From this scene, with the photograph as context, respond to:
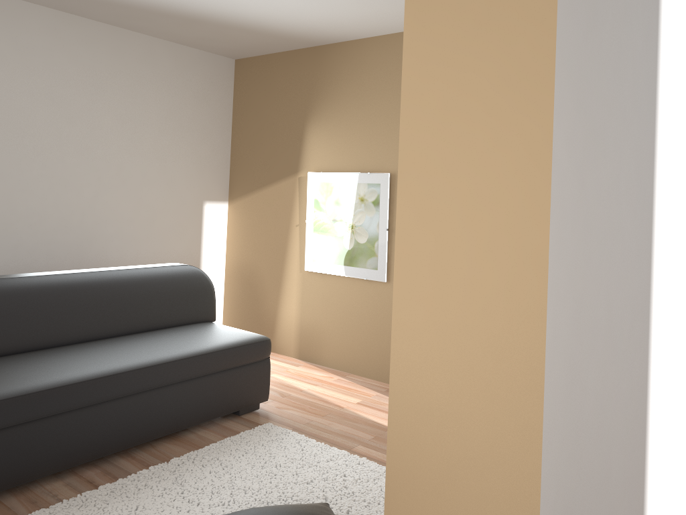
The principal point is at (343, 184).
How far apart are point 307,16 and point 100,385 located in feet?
8.80

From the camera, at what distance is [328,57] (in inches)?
192

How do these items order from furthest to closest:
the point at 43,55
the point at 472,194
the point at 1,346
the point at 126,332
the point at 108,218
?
1. the point at 108,218
2. the point at 43,55
3. the point at 126,332
4. the point at 1,346
5. the point at 472,194

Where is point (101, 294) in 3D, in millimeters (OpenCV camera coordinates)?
(-1447, 659, 3532)

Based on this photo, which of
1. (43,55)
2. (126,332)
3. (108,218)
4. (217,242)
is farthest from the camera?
(217,242)

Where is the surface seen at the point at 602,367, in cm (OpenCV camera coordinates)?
(46, 32, 104)

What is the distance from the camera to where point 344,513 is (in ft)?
8.12

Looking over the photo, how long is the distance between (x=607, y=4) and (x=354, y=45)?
149 inches

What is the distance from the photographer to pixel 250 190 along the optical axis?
537cm

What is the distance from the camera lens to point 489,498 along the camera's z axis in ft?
2.79

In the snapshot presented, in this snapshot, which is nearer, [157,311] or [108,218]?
[157,311]

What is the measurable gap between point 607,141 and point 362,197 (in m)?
3.53

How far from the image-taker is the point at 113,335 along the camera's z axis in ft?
11.4

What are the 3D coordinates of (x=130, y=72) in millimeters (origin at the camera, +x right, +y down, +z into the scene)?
(-1701, -896, 4729)

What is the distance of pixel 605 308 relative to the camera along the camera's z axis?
41.4 inches

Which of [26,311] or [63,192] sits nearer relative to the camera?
[26,311]

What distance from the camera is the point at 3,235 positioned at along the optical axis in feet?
13.1

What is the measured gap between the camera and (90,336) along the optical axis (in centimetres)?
337

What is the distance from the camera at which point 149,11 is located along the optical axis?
420cm

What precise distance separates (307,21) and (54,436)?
118 inches

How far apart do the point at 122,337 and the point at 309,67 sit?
263cm

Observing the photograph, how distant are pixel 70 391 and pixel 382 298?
7.63 ft

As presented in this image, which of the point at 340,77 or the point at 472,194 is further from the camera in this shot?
the point at 340,77
